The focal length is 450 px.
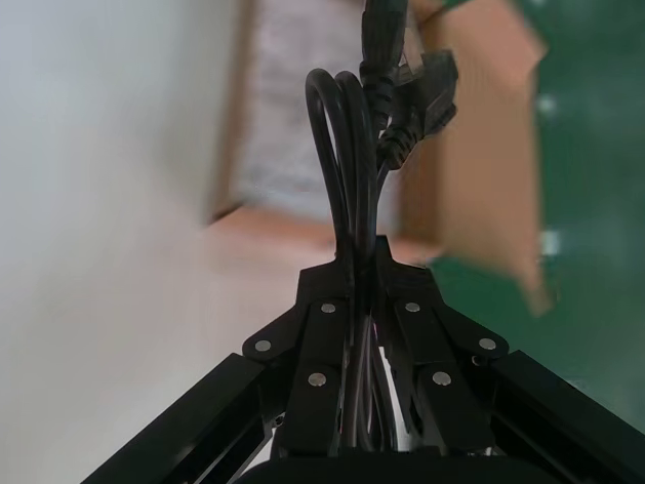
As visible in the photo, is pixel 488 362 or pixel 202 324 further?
pixel 202 324

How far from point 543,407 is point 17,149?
0.276 m

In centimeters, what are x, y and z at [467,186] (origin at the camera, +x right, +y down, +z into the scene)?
(12.0, -4.6, 36.6)

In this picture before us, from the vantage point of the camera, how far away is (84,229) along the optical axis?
259 millimetres

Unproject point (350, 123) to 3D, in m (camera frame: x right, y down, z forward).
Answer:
(0.009, -0.038, 0.143)

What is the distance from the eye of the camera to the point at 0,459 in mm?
226

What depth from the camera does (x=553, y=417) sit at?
0.262 feet

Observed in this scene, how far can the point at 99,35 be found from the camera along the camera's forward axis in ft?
0.914

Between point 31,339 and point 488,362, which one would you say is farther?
point 31,339

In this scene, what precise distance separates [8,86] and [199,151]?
107 mm

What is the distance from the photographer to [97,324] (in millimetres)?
257

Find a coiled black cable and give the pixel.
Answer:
[351,137]

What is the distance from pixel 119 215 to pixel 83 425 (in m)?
0.118

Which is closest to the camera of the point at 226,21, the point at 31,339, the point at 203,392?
the point at 203,392

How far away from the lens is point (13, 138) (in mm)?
246

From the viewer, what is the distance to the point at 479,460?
0.223 ft

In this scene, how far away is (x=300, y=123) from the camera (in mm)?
310
